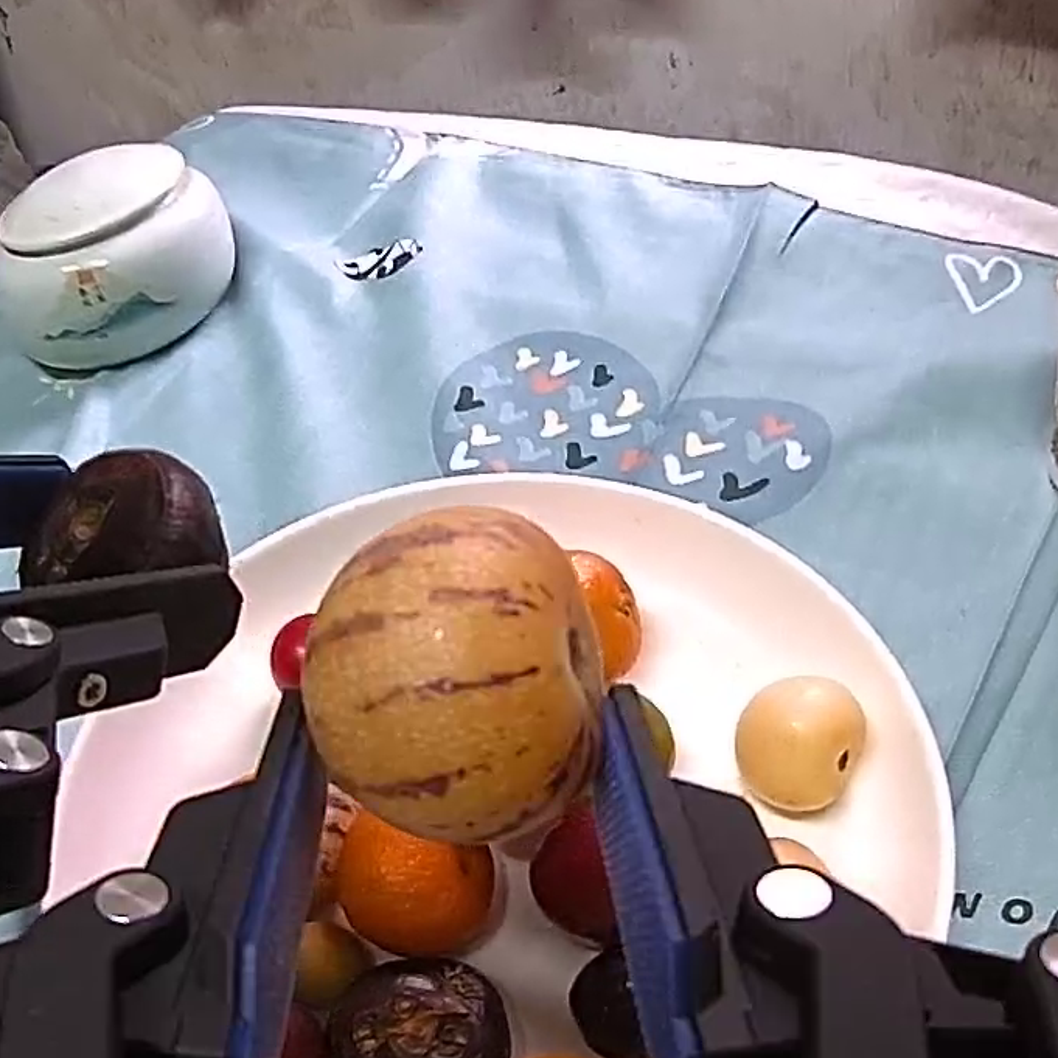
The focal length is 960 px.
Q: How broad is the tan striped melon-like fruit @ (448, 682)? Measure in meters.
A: Probably around 0.034 meters.
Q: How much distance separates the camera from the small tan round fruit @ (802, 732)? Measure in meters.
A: 0.242 meters from the camera.
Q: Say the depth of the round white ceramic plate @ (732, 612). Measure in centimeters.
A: 29.7 centimeters or so.
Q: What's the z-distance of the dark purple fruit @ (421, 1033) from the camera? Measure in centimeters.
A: 19.9 centimeters from the camera.
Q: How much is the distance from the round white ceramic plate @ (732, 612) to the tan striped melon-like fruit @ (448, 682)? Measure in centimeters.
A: I'd say 22.0 centimeters.
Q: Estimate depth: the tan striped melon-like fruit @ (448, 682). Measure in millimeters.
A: It's about 96 millimeters away.
